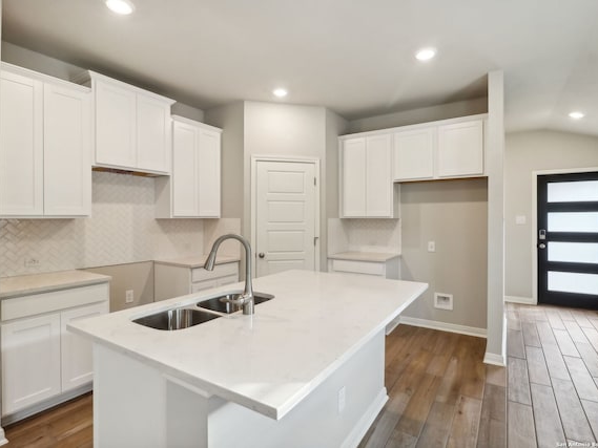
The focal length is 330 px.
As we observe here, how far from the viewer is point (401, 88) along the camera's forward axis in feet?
11.4

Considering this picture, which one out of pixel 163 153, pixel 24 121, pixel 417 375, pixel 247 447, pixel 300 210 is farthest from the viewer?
pixel 300 210

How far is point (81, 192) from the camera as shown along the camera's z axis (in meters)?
2.70

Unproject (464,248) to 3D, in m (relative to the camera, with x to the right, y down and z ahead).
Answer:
(1.96, 0.28, 3.85)

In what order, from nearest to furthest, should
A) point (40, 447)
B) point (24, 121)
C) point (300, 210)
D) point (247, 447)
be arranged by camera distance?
point (247, 447), point (40, 447), point (24, 121), point (300, 210)

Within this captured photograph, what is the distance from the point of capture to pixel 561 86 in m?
3.17

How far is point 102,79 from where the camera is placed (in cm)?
280

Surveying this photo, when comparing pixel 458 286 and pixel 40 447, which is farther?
pixel 458 286

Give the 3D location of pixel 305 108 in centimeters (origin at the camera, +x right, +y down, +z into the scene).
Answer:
(8, -140, 401)

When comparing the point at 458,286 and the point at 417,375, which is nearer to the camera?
the point at 417,375

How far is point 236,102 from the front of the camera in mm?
3896

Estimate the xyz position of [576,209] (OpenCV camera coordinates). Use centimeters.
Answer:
(404, -22, 467)

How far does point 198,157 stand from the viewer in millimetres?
3715

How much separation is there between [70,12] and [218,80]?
1292 millimetres

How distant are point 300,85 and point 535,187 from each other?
3.95 metres

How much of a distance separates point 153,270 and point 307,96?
8.35 ft

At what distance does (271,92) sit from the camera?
3.61m

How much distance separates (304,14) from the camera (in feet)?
7.34

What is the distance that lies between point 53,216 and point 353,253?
10.4 feet

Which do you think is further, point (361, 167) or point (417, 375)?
point (361, 167)

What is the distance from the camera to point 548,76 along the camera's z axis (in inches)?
117

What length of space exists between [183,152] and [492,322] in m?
3.51

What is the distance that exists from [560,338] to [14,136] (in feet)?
17.6
